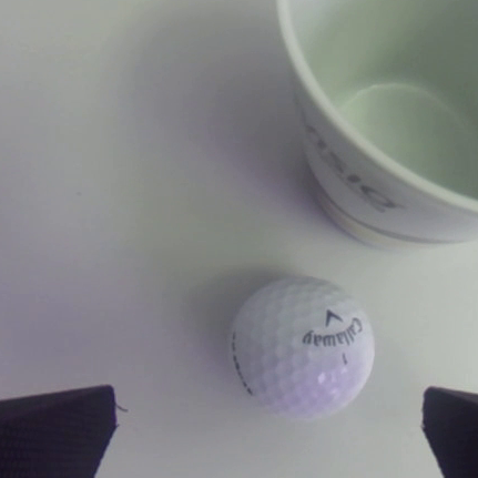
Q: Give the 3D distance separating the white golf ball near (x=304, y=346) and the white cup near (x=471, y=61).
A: 10.2 cm
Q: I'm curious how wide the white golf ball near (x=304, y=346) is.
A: 4.0 cm
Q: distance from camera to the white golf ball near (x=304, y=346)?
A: 13.1 cm
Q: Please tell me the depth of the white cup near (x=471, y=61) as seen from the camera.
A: 14.2 cm
